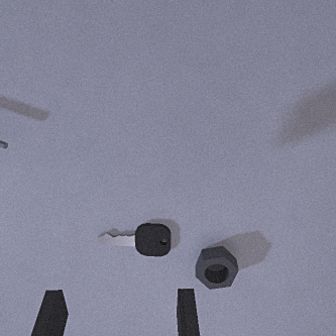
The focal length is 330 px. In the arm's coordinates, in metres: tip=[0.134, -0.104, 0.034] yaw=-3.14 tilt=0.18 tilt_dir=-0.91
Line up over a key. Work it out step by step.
Key: pixel (142, 239)
Going straight down, the gripper lands at: (139, 233)
Error right in the image ≈ 0.002 m
Error up in the image ≈ -0.003 m
Image right, in the arm's axes = (cos(yaw), sin(yaw)) = (cos(-3.14), sin(-3.14)) = (-1.000, -0.002)
Image up, in the arm's axes = (-sin(yaw), cos(yaw)) = (0.002, -1.000)
Move = error right * image right + error up * image up = 0.002 * (-1.000, -0.002) + (-0.003) * (0.002, -1.000) = (-0.002, 0.003) m
New position = tip + move = (0.134, -0.104) + (-0.002, 0.003) = (0.132, -0.101) m
Length of the move = sqrt((-0.002)^2 + 0.003^2) = 0.004 m
Lined up before moving (within 0.02 m)? 0.004 < 0.02, so yes
